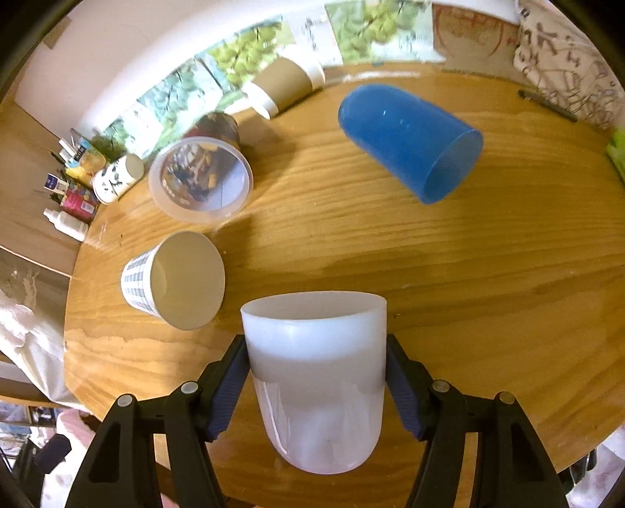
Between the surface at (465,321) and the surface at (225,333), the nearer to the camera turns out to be the surface at (465,321).
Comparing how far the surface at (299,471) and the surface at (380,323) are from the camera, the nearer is the surface at (380,323).
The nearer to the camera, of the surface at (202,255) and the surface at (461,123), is the surface at (461,123).
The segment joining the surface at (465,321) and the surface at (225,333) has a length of 17.9 centimeters.
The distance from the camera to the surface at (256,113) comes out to 26.2 centimeters.
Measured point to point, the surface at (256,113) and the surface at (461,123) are 26.0 centimeters apart.
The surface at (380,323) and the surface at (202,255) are 14.0 centimeters apart.
